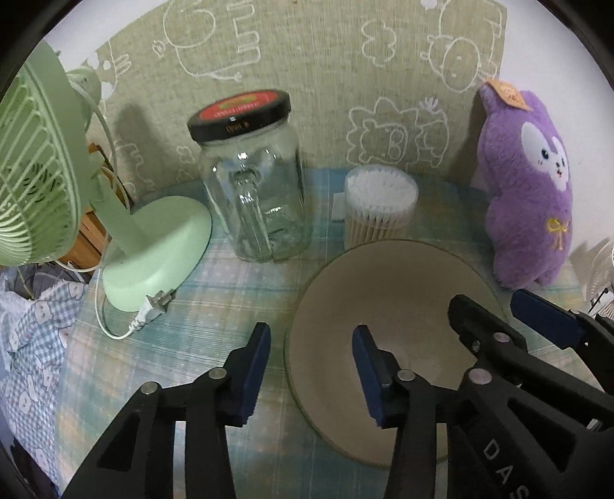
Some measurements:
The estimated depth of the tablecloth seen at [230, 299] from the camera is 20.2 cm.
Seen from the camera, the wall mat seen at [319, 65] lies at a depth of 17.2 cm.
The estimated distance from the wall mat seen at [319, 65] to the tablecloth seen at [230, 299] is 24.7 cm.
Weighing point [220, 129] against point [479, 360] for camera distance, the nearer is point [479, 360].
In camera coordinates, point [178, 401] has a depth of 6.4 cm.
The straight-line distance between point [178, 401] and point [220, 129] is 13.5 cm.
